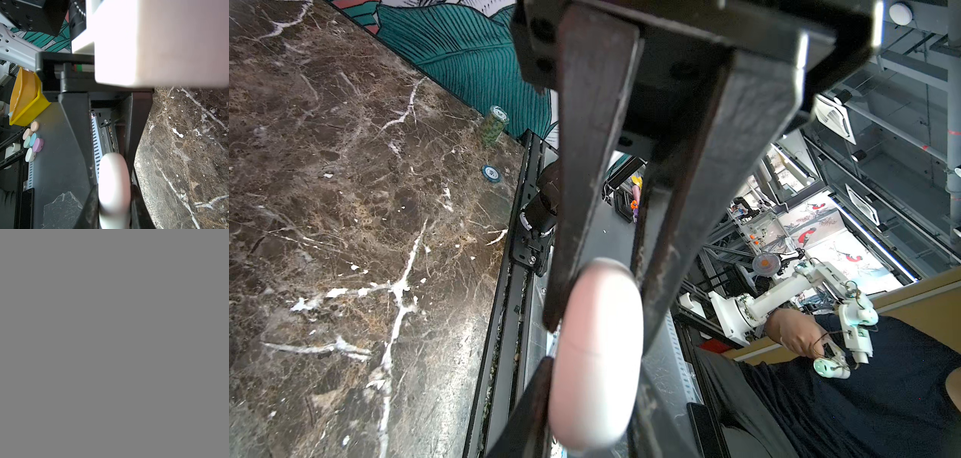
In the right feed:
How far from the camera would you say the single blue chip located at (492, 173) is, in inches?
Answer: Close to 19.8 inches.
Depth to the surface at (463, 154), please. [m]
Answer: Close to 0.480 metres.
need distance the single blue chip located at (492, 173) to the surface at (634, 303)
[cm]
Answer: That's roughly 49.1 centimetres.
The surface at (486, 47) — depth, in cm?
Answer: I'd say 57.5 centimetres.
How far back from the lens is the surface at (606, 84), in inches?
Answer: Depth: 2.4 inches.
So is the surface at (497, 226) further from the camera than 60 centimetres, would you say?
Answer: no
